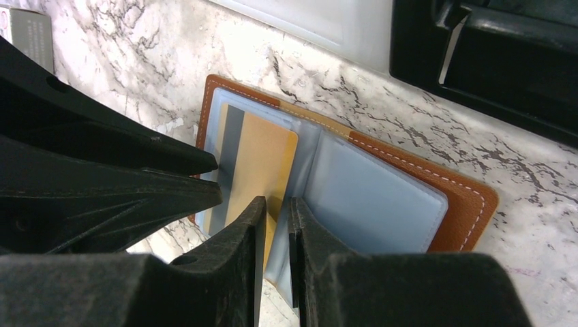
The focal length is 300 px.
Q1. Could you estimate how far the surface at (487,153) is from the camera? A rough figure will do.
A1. 10 cm

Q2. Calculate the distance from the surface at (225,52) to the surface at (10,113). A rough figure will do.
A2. 10 cm

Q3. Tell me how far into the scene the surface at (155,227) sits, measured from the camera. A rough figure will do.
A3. 15 cm

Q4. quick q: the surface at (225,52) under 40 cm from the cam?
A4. yes

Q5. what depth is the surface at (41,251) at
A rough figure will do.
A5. 12 cm

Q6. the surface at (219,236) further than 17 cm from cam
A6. no

